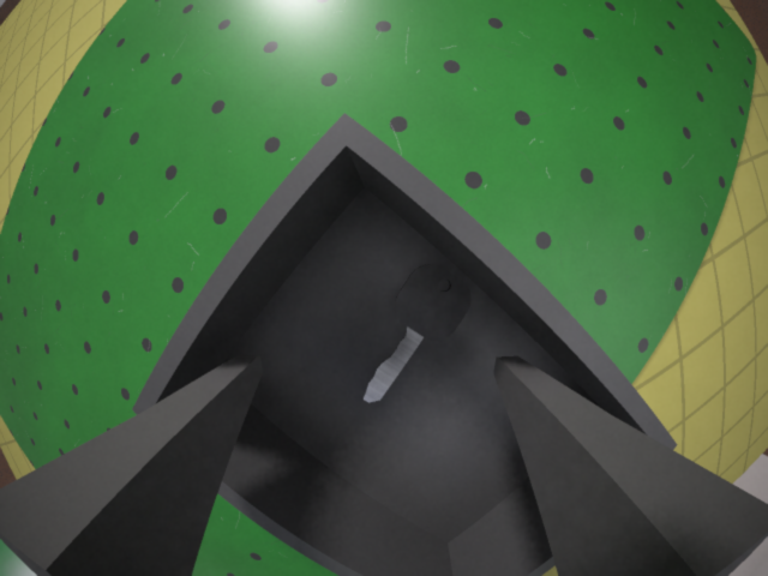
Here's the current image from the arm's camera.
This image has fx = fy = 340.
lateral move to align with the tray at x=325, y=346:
left 0.02m
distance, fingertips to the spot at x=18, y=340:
0.24m
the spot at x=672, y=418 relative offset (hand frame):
right 0.14m / down 0.05m / forward 0.01m
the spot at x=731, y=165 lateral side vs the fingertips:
right
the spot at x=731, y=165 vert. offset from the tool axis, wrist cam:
up 0.08m
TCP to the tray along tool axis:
0.02m
